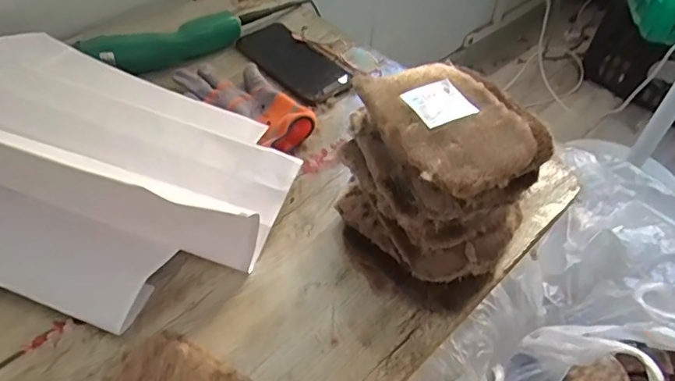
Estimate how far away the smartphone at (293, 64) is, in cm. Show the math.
Opposite edges: (253, 32), (335, 95)
Physical size across the line of sight ≈ 13.2 cm
Size in pixels = sqrt((335 - 253)^2 + (95 - 32)^2) = 103 px
Focal length ≈ 530 px
Depth = focal length * physical size / size in pixels = 530 * 13.2 / 103 = 67.9 cm
